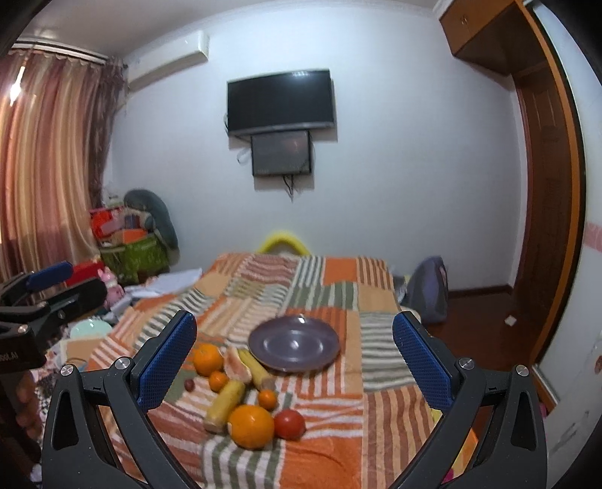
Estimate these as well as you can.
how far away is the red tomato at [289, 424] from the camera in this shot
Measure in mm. I'd estimate 253 millimeters.
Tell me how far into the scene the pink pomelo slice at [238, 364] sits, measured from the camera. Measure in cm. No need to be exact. Approximately 37 centimeters.
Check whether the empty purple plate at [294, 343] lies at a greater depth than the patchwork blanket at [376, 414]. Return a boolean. True
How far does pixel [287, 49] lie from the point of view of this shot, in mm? Estimated at 1229 millimeters.
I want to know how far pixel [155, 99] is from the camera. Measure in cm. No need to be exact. Estimated at 143 centimeters.
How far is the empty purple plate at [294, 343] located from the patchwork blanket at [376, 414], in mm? Best guess: 237 millimeters.
